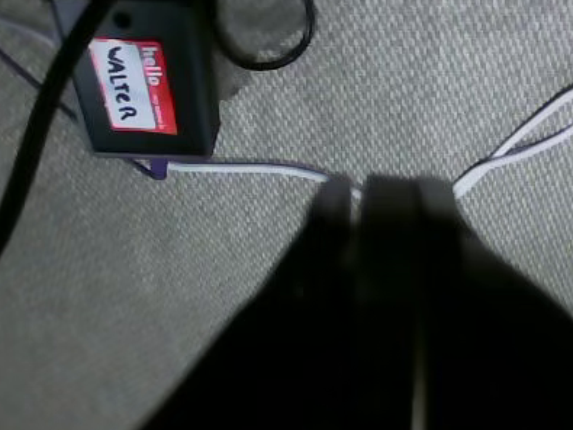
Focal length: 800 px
How far does the camera sit from the red label seen at (142, 86)? No need to be exact.
587mm
In this picture, how far from the camera is the spot at (408, 147)? No need to be exact.
706mm
how far away is the spot at (209, 231) from the red label seen at (142, 86)
No need to be exact.
214mm
